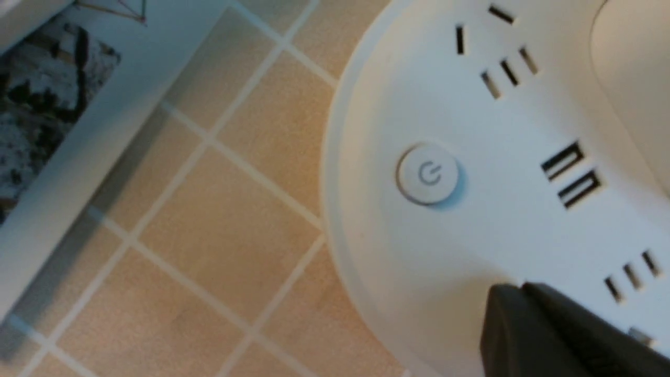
Which has the larger depth value, the spot at pixel (127, 353) or the power button seen at (428, 173)? Return JSON.
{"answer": "spot at pixel (127, 353)"}
Which sits in front relative to the camera, the spot at pixel (480, 336) or the spot at pixel (124, 326)? Return JSON.
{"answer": "spot at pixel (480, 336)"}
How far is the spot at pixel (481, 359) from where the picture was taken? Report lengths in millimeters. Return JSON.
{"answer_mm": 114}
Guess how far the spot at pixel (66, 180) is from the lens. Report lengths in millimeters. Return JSON.
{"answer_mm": 136}
